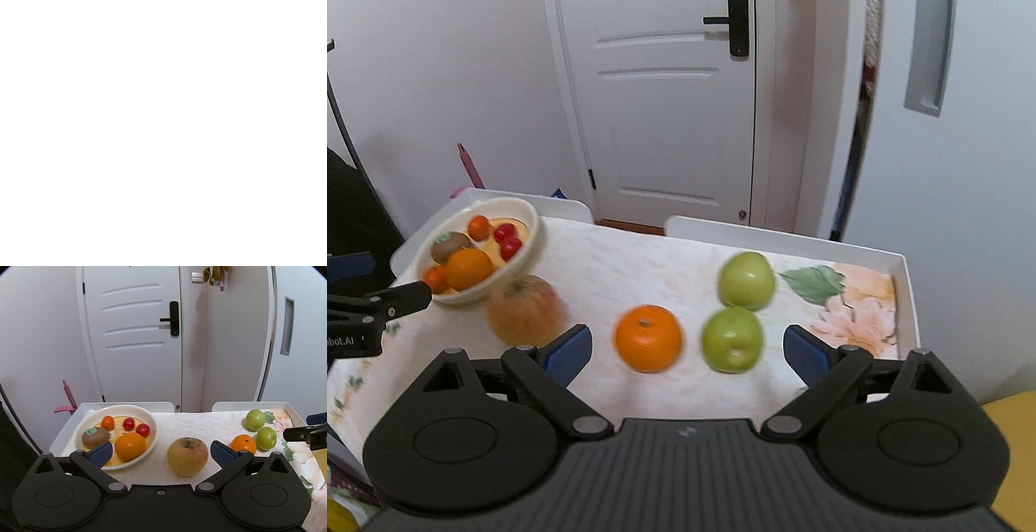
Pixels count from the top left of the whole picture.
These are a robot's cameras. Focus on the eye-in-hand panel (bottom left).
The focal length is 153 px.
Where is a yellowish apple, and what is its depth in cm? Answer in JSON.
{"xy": [187, 455], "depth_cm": 23.2}
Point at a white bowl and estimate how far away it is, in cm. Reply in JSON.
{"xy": [152, 427], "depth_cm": 35.0}
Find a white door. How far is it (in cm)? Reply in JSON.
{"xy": [138, 337], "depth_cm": 110.7}
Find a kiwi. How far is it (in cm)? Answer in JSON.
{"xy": [95, 437], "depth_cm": 29.9}
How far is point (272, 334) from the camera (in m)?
0.335
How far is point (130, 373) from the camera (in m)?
1.290
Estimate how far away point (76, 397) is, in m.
1.069
